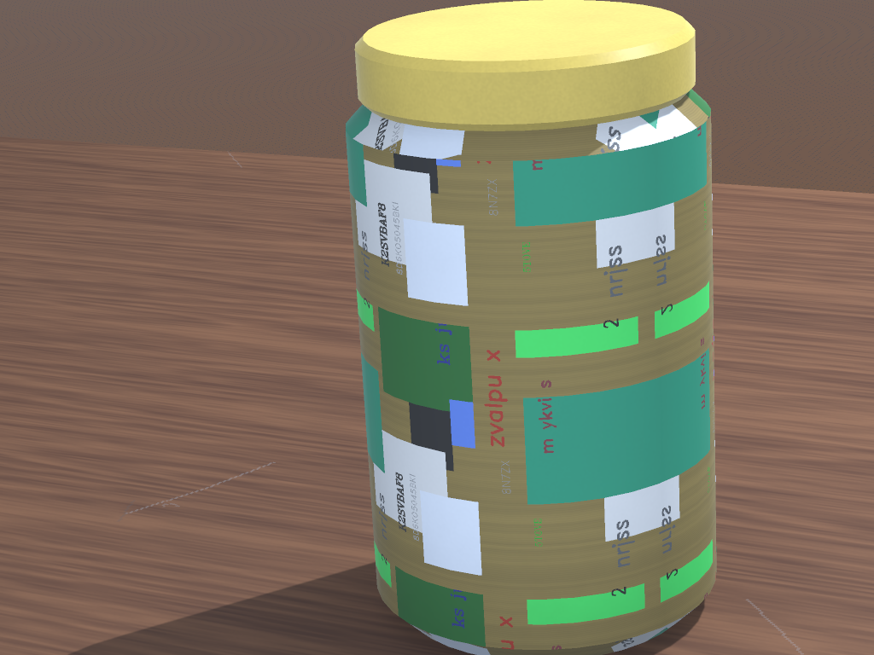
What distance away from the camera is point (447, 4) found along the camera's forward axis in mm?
5042

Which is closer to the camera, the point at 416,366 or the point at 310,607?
the point at 416,366

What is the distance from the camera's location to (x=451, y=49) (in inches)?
17.45

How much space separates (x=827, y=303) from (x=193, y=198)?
0.989ft

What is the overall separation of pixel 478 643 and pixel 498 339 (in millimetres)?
74

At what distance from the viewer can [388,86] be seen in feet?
1.454

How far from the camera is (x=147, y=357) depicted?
27.21 inches

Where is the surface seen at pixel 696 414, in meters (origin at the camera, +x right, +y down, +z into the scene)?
(0.058, 0.020, 0.468)

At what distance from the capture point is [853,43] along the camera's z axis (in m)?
4.331

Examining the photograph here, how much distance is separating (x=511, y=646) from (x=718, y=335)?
23.8 centimetres

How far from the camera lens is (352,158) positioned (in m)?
0.459

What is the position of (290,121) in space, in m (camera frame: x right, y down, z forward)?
(-0.276, -0.389, 3.913)

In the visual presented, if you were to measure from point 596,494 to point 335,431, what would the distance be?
17.5 centimetres

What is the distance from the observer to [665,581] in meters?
0.471

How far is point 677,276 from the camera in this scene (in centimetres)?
45.2

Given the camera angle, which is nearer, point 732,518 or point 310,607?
point 310,607

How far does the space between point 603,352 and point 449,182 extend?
50mm

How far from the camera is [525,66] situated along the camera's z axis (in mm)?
428

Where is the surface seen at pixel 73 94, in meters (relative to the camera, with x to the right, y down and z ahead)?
(-0.746, -0.479, 4.263)

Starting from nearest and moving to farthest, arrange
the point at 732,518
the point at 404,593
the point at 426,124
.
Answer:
1. the point at 426,124
2. the point at 404,593
3. the point at 732,518

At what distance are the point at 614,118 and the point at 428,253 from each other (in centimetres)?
4.9

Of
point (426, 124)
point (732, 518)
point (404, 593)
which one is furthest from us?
point (732, 518)

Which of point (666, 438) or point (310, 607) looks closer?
point (666, 438)
